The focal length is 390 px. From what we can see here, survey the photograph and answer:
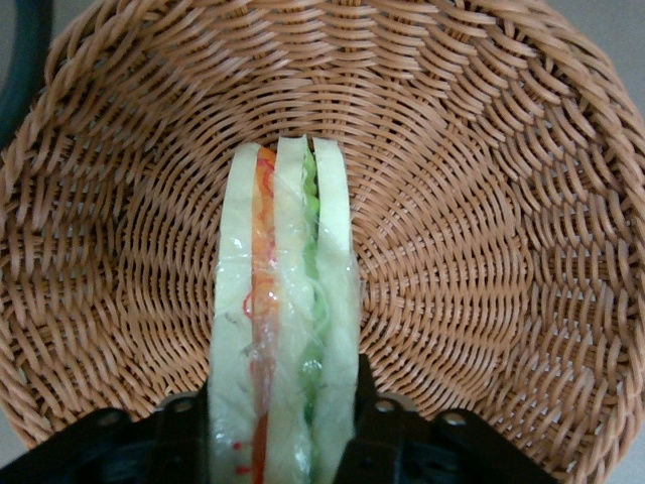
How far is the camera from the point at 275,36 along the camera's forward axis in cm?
16.9

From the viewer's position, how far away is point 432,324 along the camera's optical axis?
0.204 metres

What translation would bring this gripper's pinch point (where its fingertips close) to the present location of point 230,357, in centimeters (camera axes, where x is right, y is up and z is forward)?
(-1.8, 1.8, -4.1)

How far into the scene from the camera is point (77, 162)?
17.2 cm

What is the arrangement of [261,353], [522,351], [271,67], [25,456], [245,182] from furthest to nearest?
1. [522,351]
2. [271,67]
3. [245,182]
4. [261,353]
5. [25,456]

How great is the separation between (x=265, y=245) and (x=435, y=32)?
0.110 m

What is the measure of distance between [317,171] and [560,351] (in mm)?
146

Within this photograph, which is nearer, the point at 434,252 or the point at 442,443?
the point at 442,443

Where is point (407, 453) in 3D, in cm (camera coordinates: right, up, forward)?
(2.2, -5.4, 10.2)

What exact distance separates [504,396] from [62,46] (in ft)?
0.834

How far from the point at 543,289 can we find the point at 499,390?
0.059m

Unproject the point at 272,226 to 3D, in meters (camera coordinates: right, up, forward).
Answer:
(-0.019, 0.007, 0.139)

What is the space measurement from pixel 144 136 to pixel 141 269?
0.224 ft

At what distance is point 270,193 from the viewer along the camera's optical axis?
14.7 centimetres

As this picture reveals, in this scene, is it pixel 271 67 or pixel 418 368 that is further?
pixel 418 368

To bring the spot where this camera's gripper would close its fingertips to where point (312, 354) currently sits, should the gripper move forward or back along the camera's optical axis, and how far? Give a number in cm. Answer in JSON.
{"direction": "back", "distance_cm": 3.7}

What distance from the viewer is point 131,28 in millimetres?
147

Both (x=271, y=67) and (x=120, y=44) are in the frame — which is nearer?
(x=120, y=44)

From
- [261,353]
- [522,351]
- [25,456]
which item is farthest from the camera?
[522,351]

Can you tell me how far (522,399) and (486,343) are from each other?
3.2 centimetres

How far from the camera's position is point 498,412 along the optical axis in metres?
0.205

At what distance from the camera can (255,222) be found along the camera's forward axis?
0.456 feet

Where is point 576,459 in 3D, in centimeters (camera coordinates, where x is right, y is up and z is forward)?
(11.3, -9.5, 17.4)

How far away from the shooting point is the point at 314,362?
0.126 metres

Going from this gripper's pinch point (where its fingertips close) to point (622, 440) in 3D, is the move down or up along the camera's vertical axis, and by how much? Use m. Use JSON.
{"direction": "down", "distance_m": 0.031}

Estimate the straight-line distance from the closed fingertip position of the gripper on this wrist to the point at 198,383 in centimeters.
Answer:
7.9

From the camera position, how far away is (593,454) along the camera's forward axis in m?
0.169
